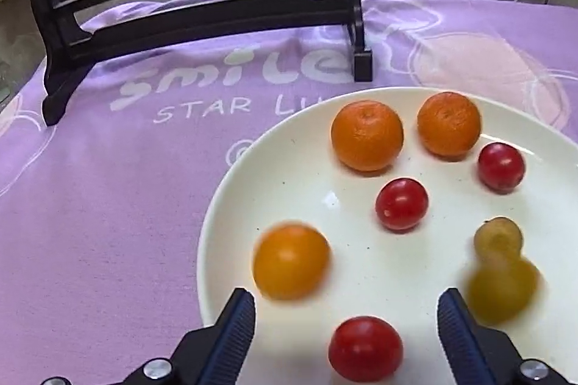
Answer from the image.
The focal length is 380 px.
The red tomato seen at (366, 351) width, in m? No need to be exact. 0.03 m
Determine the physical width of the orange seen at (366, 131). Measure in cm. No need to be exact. 4 cm
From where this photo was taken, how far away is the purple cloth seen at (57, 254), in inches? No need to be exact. 8 in
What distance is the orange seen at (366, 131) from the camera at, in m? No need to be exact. 0.22 m
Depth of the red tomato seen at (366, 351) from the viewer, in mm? 142 mm
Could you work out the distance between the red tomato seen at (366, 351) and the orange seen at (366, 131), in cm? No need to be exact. 13 cm
